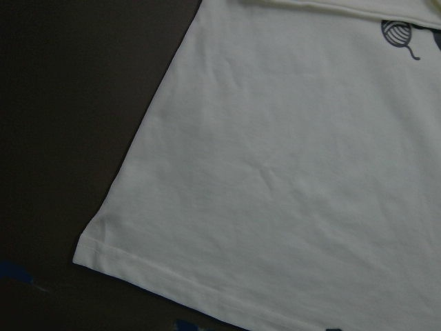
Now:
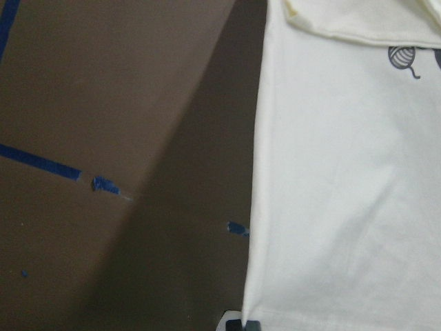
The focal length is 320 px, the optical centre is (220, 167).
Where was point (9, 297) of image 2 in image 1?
out of view
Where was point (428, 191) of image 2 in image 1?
out of view
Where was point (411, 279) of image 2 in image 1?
out of view
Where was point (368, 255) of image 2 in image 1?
out of view
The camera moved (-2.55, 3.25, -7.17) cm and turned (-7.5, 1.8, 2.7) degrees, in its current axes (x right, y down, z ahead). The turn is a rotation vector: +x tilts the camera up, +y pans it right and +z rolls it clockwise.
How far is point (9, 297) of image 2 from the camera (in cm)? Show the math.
Same point in image 1: out of view, so can't triangulate
Estimated depth ≈ 27.1 cm
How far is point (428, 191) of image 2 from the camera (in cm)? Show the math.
Same point in image 1: out of view, so can't triangulate
Estimated depth ≈ 31.9 cm
